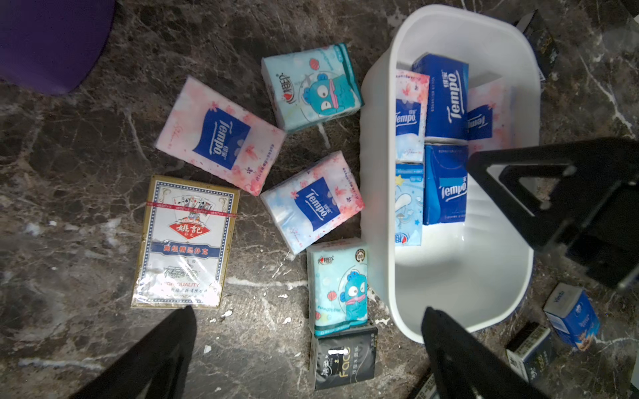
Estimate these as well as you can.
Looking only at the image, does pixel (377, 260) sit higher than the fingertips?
Yes.
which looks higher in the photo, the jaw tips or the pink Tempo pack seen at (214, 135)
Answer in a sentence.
In the photo, the pink Tempo pack seen at (214, 135) appears higher than the jaw tips.
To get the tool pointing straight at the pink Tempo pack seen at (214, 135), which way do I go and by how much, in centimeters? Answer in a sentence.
Shift it 6.8 centimetres to the left and 5.2 centimetres up.
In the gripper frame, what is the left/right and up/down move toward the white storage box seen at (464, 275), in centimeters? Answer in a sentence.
To center the white storage box seen at (464, 275) on the tool axis, the gripper moves 16.8 centimetres to the right and 9.9 centimetres down.
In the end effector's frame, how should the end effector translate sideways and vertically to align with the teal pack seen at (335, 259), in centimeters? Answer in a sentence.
The in-plane displacement from the gripper axis to the teal pack seen at (335, 259) amounts to 1.9 centimetres to the right and 4.3 centimetres down.
